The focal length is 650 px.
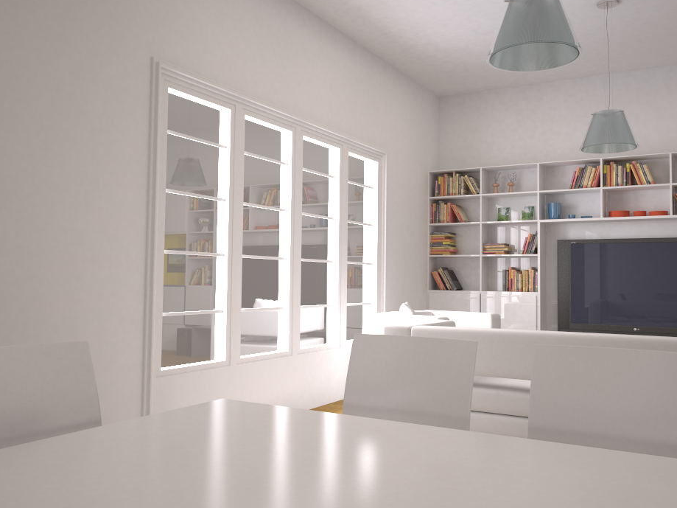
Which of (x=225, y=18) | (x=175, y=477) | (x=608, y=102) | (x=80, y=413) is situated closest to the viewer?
(x=175, y=477)

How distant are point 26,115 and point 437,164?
572 cm

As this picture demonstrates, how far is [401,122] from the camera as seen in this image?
7.38 m

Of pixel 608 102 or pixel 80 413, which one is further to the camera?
pixel 608 102

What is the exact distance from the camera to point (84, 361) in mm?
2019

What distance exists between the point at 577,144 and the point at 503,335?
4.62m

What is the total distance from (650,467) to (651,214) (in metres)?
6.05

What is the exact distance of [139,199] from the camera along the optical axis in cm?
405

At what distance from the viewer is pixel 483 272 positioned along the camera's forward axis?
7734 millimetres

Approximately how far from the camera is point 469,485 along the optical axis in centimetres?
130

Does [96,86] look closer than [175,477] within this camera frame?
No

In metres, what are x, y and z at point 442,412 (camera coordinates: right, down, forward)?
(0.35, 0.53, 2.19)

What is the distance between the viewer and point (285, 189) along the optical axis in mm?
5494

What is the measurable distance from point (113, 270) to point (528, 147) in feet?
18.1

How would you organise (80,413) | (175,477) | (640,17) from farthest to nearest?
(640,17) > (80,413) > (175,477)

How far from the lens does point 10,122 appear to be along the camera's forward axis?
3.32m

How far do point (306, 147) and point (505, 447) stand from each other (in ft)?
14.7

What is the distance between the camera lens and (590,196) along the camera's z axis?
735cm

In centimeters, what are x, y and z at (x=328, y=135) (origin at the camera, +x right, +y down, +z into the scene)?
(-9, -109, 599)

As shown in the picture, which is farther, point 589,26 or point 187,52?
point 589,26

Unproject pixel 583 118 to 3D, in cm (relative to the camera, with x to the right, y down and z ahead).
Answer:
(283, -156, 751)

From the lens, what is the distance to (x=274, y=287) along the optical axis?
17.5 ft

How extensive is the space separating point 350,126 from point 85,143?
10.3ft
